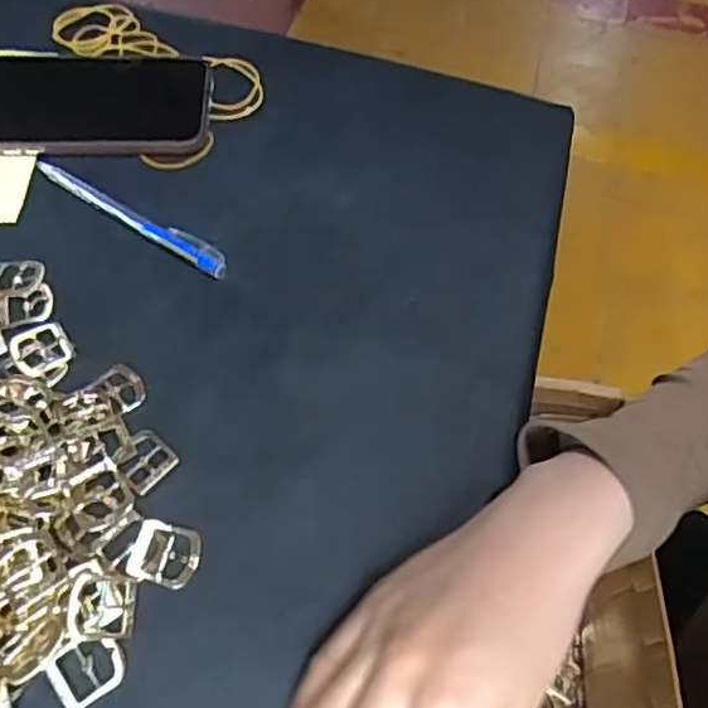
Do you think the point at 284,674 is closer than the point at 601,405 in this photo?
Yes

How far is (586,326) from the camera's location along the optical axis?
1.25m

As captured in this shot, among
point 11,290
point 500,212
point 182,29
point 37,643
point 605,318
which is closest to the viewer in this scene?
point 37,643

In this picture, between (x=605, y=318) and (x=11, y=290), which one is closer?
(x=11, y=290)

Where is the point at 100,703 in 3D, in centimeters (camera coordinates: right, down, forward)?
(-10.0, 13.8, 29.9)

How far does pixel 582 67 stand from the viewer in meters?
1.65

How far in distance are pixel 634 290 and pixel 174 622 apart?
116.4 cm

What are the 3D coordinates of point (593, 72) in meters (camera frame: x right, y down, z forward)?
(0.554, -0.650, 1.648)

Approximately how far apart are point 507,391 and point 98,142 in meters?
0.28

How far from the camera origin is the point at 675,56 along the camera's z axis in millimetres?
1688

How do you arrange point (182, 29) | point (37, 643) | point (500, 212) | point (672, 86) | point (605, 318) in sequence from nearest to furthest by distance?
point (37, 643), point (500, 212), point (182, 29), point (605, 318), point (672, 86)

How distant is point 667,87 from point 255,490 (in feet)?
5.46

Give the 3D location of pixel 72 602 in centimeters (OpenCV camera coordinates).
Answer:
(-11.5, 10.2, 30.8)

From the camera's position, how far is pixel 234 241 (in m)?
0.41

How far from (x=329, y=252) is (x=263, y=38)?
17.1 centimetres

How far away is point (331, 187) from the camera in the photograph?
17.49 inches

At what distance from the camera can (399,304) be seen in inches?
15.92

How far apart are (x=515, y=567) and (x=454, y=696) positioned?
5.3cm

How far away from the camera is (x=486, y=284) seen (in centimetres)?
41.4

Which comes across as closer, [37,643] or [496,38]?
[37,643]

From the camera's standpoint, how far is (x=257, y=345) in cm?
38.4

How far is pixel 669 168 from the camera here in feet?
4.93

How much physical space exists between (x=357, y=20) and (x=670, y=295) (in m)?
0.98
